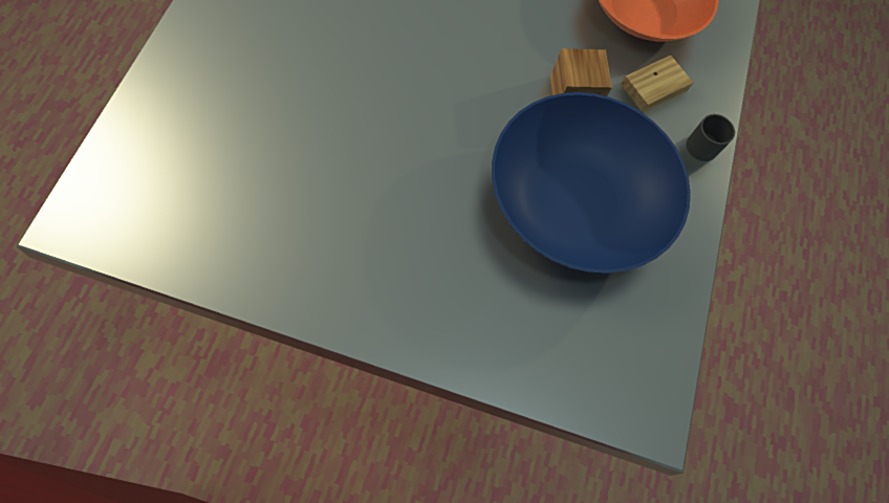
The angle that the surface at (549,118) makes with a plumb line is 40 deg.
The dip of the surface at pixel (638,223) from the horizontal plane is 32 deg.
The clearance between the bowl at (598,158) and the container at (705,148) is 4.5 centimeters.
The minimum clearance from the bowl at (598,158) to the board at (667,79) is 4.8 centimeters.
